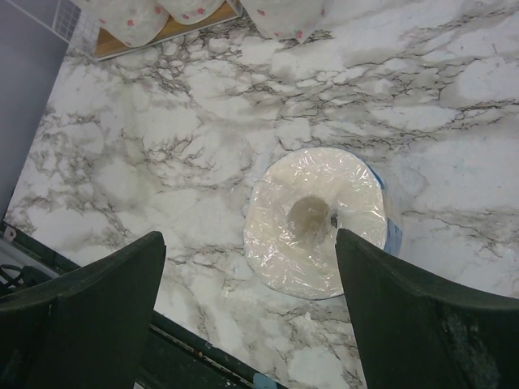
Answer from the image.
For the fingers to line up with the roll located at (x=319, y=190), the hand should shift 48 millimetres to the right.
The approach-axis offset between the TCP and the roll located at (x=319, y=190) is 68 millimetres.
